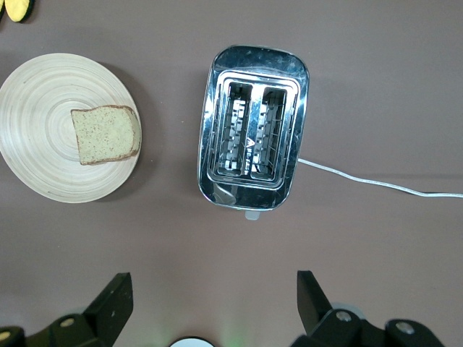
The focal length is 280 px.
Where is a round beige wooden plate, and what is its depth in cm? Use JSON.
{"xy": [52, 84], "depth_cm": 56.7}
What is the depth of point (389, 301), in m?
0.671
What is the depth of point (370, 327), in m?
0.107
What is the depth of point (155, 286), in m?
0.668
